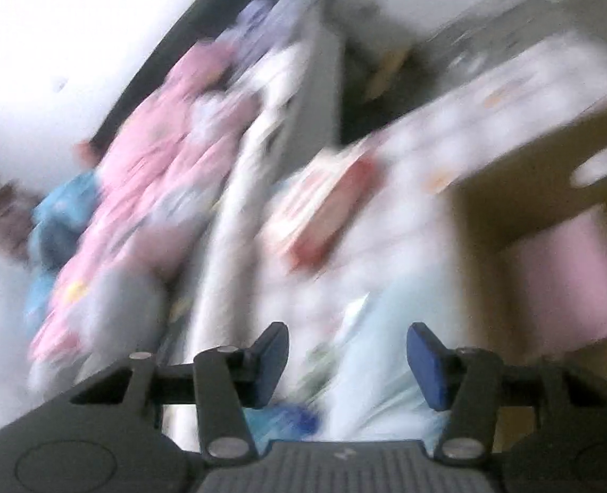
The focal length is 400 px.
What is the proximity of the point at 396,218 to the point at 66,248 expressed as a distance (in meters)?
1.79

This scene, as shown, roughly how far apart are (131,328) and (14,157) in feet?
10.02

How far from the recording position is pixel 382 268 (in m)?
0.43

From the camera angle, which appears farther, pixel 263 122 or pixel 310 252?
pixel 263 122

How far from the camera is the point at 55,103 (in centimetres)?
219.3

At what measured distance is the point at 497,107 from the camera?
0.41m

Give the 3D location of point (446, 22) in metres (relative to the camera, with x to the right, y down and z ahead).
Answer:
(0.637, -1.047, 1.535)

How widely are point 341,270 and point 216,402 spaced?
0.42 meters

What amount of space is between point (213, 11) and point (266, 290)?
5.245ft

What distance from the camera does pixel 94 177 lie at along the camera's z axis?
1.70m

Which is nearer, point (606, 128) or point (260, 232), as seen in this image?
point (606, 128)

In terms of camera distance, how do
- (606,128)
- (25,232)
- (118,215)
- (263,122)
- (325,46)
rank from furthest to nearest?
1. (25,232)
2. (325,46)
3. (118,215)
4. (263,122)
5. (606,128)

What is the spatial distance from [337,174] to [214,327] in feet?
0.91

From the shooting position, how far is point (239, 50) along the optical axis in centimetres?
141.8

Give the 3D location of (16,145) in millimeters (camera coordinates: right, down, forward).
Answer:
(-2377, -808, 2527)

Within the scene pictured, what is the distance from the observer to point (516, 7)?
1.23 metres

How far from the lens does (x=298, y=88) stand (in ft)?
3.66

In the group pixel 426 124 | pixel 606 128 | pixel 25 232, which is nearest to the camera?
pixel 606 128

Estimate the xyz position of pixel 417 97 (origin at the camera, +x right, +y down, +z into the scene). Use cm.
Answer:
(43.6, -58.5, 142.1)

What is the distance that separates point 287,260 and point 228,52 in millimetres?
1344

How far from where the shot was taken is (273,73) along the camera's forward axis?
1106 mm

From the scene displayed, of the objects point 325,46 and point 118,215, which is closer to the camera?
point 118,215

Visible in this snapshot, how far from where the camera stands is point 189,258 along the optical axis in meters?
0.81
